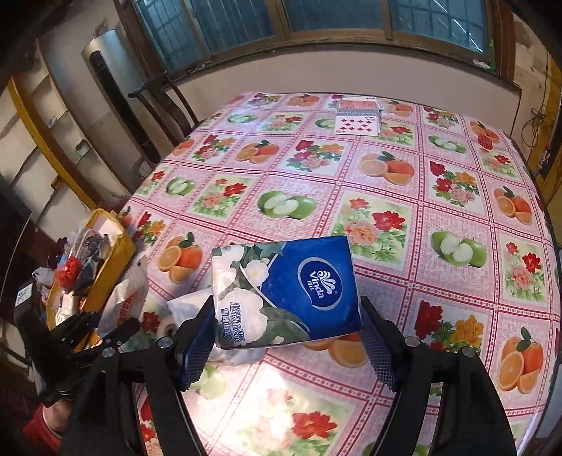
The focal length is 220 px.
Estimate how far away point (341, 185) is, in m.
0.299
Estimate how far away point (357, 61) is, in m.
0.801
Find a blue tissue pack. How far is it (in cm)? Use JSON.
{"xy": [286, 291], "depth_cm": 9.7}
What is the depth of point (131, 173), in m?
1.744
